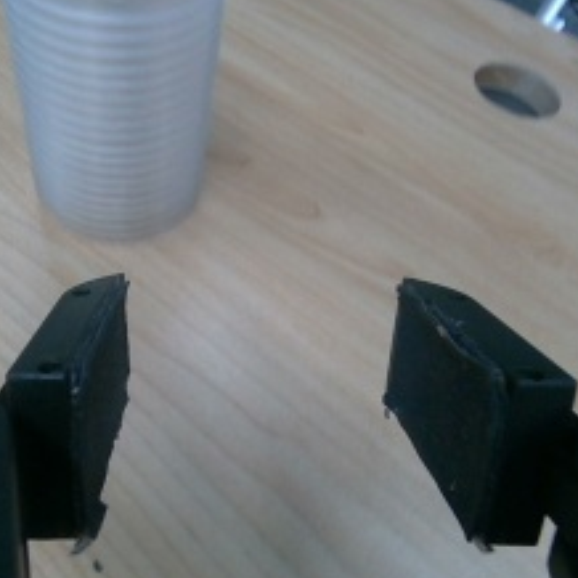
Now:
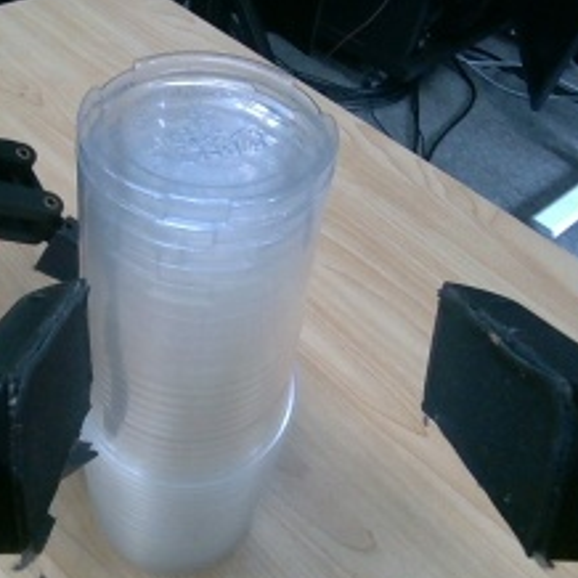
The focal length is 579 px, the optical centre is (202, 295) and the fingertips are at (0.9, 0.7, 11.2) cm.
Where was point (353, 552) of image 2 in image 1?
[301, 218]
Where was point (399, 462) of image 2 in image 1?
[337, 152]
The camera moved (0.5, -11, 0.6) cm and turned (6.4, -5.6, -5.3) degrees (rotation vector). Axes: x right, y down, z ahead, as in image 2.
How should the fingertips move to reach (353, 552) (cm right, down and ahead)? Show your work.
Same point in image 1: (301, 218)
Lens distortion: small
Without the rotation = (301, 218) rotated by (-6.4, 5.6, 5.3) degrees = (363, 294)
Disparity in y = 294 − 552 = -258 px
Pixels from centre = 294 − 295 = -1 px
Depth = (focal length × move down − pixels from centre × move ahead) / disparity = (579 × (-11) − (-1) × 0.6) / (-258) = (-6369 − (-0.6)) / (-258) = -6368.4 / (-258) = 24.7 cm
Right of the camera = (x − centre x) × depth / focal length = (353 − 202) × 24.7 / 579 = 6.4 cm
Down from the camera = (y − centre y) × depth / focal length = (552 − 295) × 24.7 / 579 = 11.0 cm
Offset = (right, down, depth) − fingertips = (6.4, 11.0, 24.7) − (0.9, 0.7, 11.2) = (5.5, 10.3, 13.5) cm
Between the fingers? no
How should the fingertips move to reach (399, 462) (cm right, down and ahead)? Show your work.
Same point in image 1: (337, 152)
Lens distortion: small
Without the rotation = (337, 152) rotated by (-6.4, 5.6, 5.3) degrees = (405, 232)
Disparity in y = 232 − 462 = -230 px
Pixels from centre = 232 − 295 = -63 px
Depth = (focal length × move down − pixels from centre × move ahead) / disparity = (579 × (-11) − (-63) × 0.6) / (-230) = (-6369 − (-37.8)) / (-230) = -6331.2 / (-230) = 27.5 cm
Right of the camera = (x − centre x) × depth / focal length = (399 − 202) × 27.5 / 579 = 9.4 cm
Down from the camera = (y − centre y) × depth / focal length = (462 − 295) × 27.5 / 579 = 7.9 cm
Offset = (right, down, depth) − fingertips = (9.4, 7.9, 27.5) − (0.9, 0.7, 11.2) = (8.5, 7.2, 16.3) cm
Between the fingers? no
